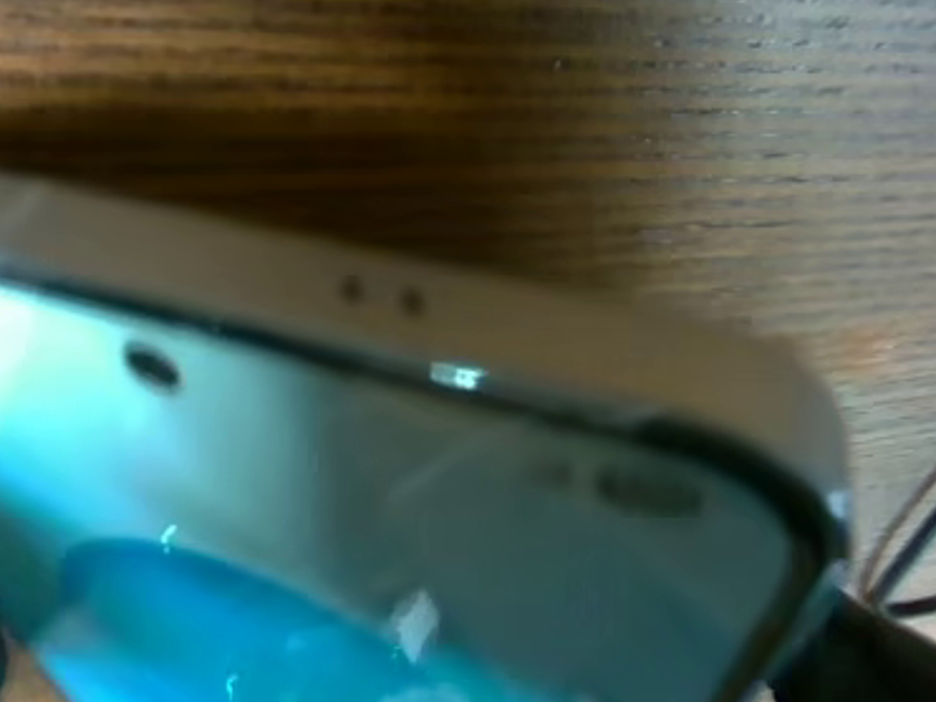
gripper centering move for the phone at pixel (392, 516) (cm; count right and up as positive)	(+0.1, +2.8)
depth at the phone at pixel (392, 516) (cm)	6.9
